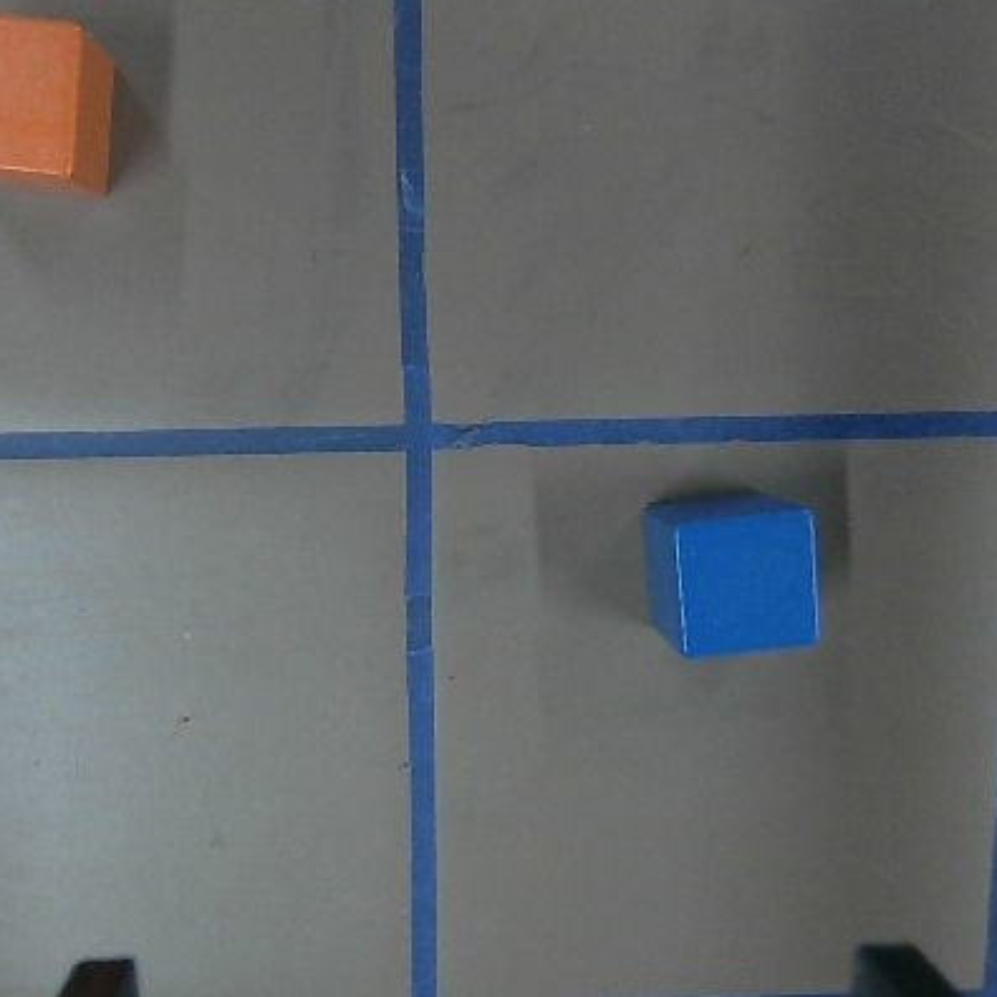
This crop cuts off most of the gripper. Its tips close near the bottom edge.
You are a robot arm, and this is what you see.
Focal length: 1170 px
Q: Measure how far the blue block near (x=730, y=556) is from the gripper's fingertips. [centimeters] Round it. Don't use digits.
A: Twenty-seven centimetres
